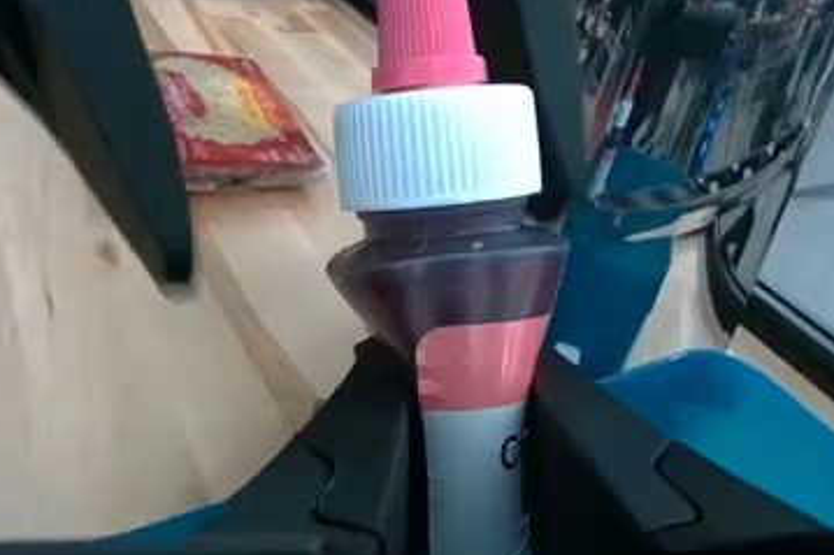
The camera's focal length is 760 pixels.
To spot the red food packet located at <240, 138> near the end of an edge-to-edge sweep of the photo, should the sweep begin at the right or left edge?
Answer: Right
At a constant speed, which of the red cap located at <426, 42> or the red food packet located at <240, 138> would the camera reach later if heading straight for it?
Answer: The red food packet
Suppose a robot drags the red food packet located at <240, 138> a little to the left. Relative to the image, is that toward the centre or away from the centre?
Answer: Away from the centre
